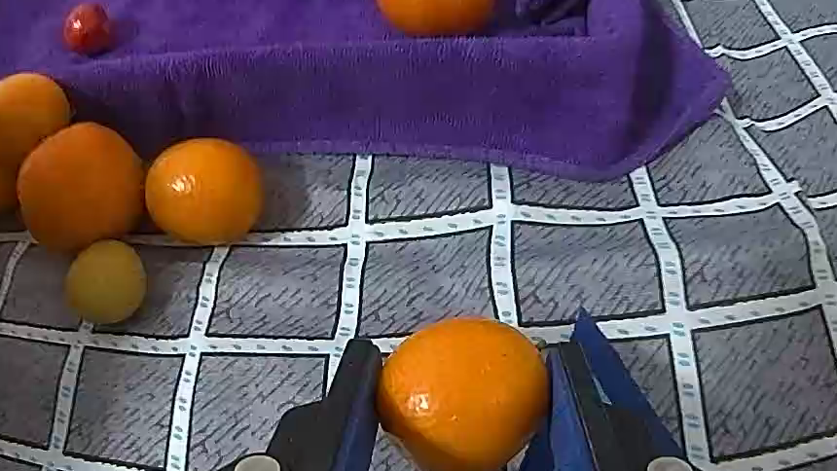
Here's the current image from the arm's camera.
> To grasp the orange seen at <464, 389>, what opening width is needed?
approximately 3.1 cm
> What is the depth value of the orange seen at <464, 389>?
approximately 10.3 cm
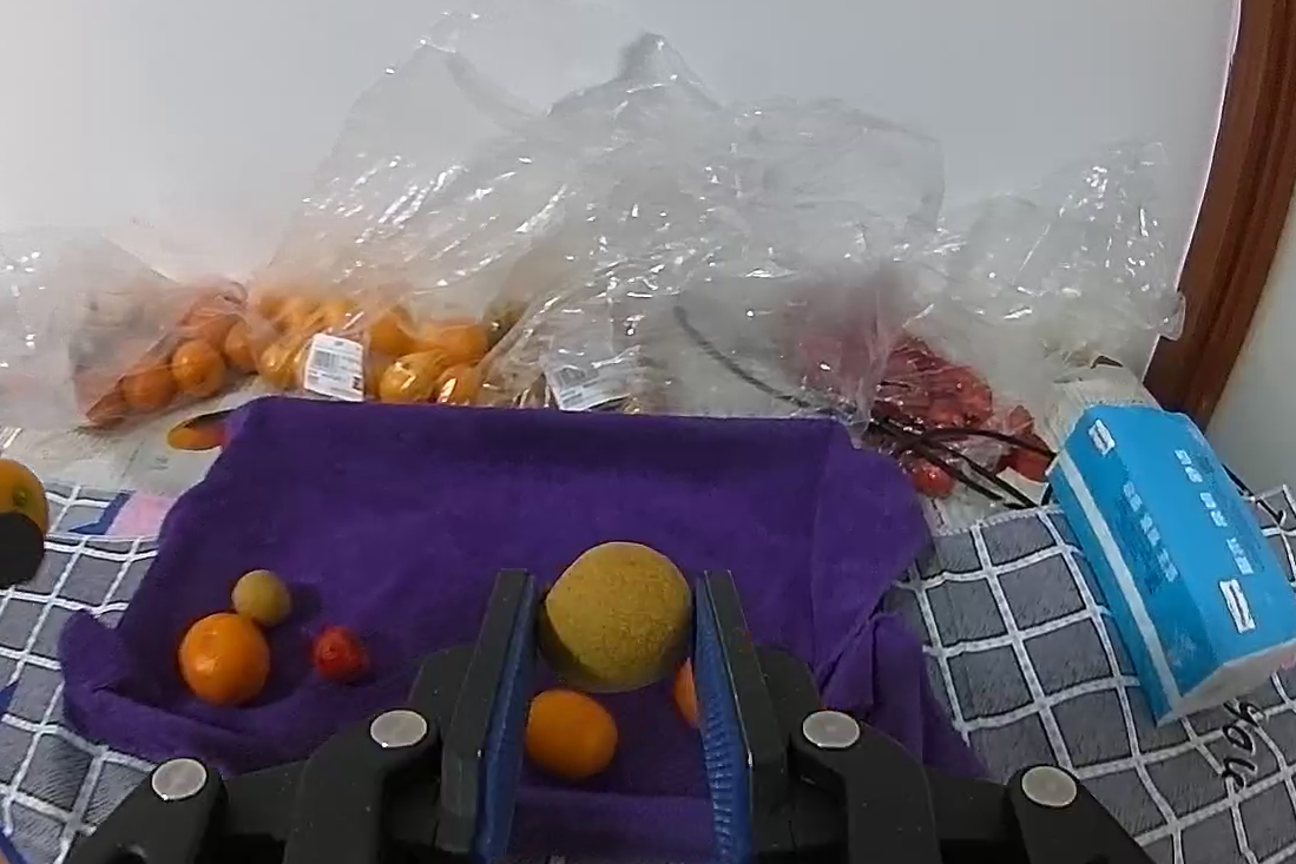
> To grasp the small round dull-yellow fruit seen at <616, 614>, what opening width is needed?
approximately 2.3 cm
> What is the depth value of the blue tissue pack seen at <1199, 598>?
approximately 22.6 cm
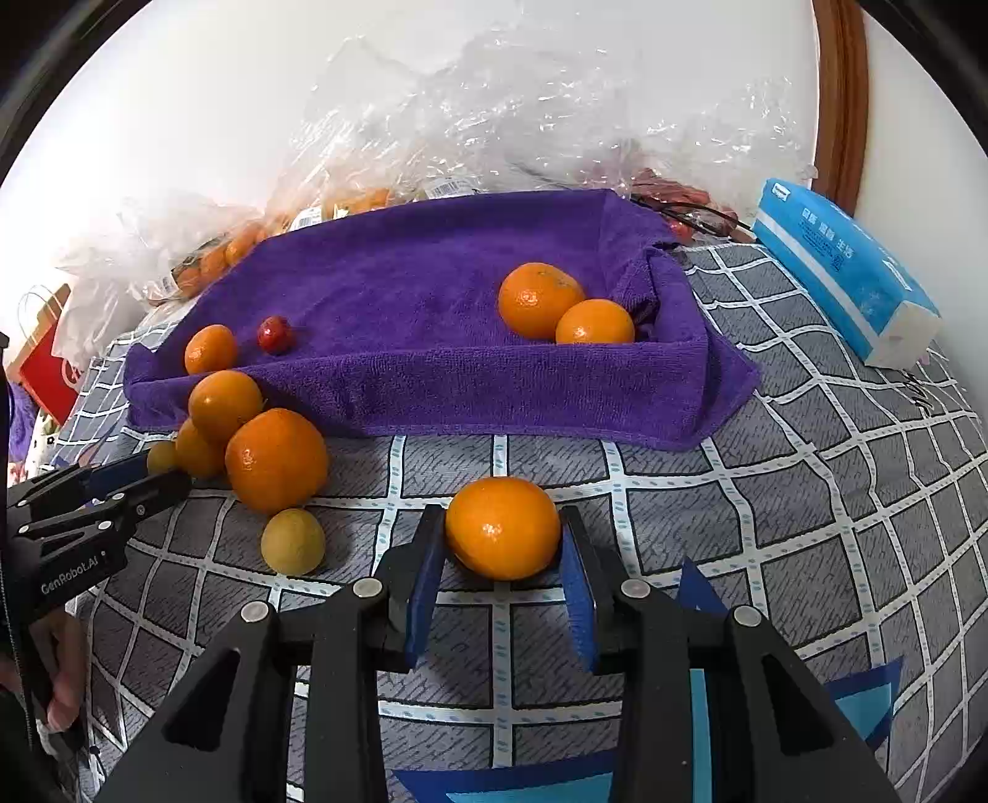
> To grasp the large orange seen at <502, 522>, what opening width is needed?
approximately 3.3 cm
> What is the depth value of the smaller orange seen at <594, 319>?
approximately 14.7 cm
